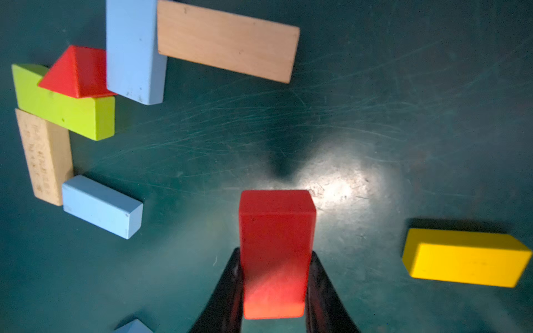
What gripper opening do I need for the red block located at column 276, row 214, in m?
The red block located at column 276, row 214: about 0.030 m.
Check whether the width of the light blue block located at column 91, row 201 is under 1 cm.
No
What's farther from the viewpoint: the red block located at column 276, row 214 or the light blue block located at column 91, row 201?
Probably the light blue block.
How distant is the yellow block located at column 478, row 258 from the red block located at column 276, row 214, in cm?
Estimated: 14.2 cm.
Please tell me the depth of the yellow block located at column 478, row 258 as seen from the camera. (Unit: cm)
The yellow block located at column 478, row 258 sits about 11.7 cm away.
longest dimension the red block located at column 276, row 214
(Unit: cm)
5.9 cm.
